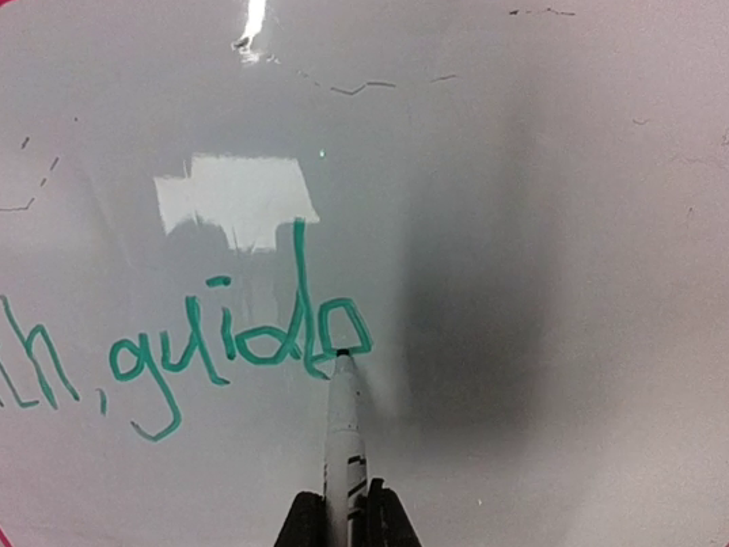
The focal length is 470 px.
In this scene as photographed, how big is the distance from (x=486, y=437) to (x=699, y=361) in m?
0.086

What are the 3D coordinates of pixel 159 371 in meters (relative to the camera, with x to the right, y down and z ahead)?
(-0.066, 0.032, 0.139)

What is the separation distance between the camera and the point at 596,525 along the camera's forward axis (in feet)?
0.543

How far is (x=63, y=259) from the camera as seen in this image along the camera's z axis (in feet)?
0.416

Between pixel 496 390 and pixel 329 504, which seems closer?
pixel 329 504

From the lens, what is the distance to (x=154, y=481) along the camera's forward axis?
15.5 cm

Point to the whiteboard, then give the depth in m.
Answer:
(570, 155), 0.118 m

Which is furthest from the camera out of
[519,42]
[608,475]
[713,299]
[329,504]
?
[608,475]

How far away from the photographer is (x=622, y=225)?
0.125 metres

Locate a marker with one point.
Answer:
[342,418]

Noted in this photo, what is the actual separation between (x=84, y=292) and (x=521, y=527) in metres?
0.183

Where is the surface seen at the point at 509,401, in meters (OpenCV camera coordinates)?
(0.047, 0.041, 0.143)

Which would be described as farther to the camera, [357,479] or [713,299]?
[713,299]

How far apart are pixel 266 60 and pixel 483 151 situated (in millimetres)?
61

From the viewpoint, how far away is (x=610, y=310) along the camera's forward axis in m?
0.133

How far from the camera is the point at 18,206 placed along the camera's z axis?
121mm

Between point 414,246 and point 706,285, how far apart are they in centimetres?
10.4

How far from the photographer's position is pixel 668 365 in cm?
14.0

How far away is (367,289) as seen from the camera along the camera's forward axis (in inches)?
5.13
